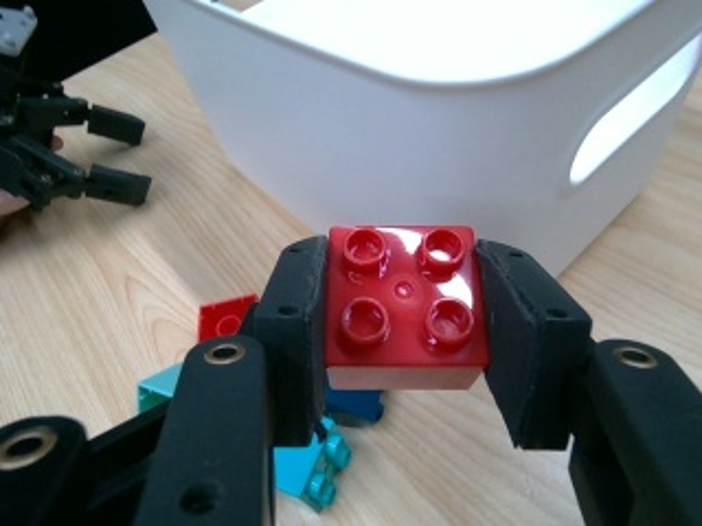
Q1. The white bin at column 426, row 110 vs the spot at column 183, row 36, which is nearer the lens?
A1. the white bin at column 426, row 110

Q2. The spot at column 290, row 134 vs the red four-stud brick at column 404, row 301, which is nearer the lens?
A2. the red four-stud brick at column 404, row 301

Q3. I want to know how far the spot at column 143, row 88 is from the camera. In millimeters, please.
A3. 466 mm

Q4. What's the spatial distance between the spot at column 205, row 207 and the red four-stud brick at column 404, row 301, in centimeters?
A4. 26.5 cm

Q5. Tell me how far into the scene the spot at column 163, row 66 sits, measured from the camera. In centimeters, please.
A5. 48.6 cm

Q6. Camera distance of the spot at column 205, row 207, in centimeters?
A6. 33.9 cm

